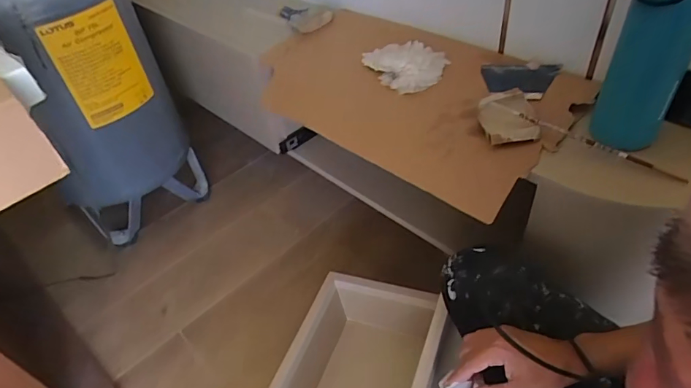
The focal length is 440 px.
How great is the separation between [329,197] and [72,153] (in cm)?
65.3

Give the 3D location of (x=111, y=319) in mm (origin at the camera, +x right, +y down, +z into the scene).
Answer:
(-576, 308, 1088)

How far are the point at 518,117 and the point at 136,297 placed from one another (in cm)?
98.0

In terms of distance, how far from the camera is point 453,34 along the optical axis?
1.10m

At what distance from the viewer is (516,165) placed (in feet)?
2.28

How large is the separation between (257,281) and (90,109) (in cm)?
58.9

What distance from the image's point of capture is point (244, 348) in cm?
109.0

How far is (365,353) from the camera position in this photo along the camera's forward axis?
89.6cm

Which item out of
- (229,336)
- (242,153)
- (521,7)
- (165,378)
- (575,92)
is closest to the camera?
(575,92)

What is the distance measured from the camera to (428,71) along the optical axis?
0.86 meters

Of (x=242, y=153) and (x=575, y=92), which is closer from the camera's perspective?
(x=575, y=92)

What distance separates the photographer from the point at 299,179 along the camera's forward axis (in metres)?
1.32

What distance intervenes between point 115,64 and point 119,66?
1.0cm

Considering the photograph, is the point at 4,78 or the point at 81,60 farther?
the point at 81,60

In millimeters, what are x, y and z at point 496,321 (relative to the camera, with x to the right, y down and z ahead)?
(210, 178, 614)

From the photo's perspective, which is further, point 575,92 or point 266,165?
point 266,165

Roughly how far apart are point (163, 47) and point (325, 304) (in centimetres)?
95.0

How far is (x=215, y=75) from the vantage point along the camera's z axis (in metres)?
1.19

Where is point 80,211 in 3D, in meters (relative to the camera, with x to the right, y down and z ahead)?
(-0.749, 0.051, 1.251)

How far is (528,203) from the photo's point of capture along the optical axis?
69.7cm

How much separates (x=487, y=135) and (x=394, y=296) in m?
0.38

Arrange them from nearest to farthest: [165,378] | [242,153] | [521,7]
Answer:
[521,7], [165,378], [242,153]

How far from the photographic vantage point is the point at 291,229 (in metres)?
1.29
